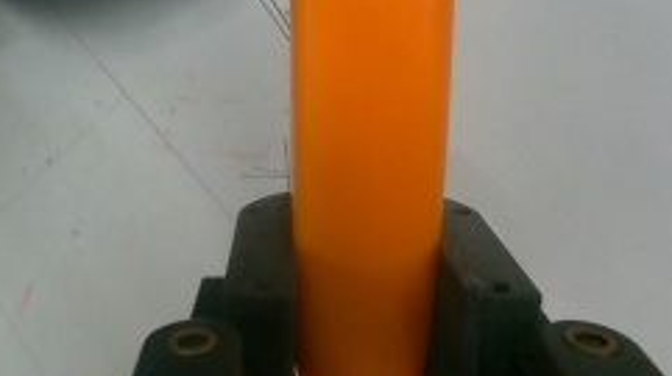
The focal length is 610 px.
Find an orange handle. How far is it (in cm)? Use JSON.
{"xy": [372, 129], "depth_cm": 8.2}
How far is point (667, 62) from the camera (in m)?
0.20
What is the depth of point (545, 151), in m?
0.20
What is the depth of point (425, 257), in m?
0.09
